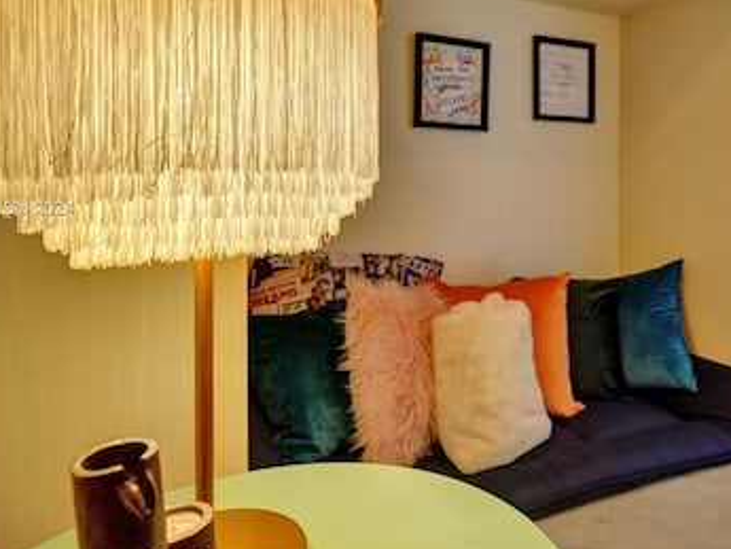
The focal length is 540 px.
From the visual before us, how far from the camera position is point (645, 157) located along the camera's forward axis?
6.84 ft

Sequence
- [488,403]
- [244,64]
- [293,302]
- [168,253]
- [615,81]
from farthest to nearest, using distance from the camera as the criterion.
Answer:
1. [615,81]
2. [293,302]
3. [488,403]
4. [168,253]
5. [244,64]

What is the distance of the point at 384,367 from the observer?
150 centimetres

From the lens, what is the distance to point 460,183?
2073 mm

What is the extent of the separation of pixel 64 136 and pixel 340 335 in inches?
41.2

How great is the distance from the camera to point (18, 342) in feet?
3.12

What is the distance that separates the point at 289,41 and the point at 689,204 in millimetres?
1878

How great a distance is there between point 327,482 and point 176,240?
1.48 feet

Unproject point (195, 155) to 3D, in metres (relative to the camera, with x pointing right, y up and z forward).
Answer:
(-0.15, 0.11, 0.53)

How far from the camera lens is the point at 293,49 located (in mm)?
539

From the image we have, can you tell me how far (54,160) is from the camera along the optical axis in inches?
21.6

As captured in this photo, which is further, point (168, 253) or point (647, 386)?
point (647, 386)

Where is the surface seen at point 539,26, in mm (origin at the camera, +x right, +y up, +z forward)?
(732, 1046, 2059)

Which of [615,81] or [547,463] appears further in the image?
[615,81]

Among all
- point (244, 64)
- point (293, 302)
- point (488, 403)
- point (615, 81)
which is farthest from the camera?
point (615, 81)

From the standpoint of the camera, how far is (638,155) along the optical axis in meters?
2.12

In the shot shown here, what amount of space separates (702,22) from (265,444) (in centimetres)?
203

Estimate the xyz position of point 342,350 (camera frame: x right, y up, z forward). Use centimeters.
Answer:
(-4, -19, 151)

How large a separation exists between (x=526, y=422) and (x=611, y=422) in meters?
0.37

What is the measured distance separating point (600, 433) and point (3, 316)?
147 cm

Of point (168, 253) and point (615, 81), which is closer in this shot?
point (168, 253)

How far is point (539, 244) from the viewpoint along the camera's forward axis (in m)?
2.20

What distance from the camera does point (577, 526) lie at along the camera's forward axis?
137 centimetres
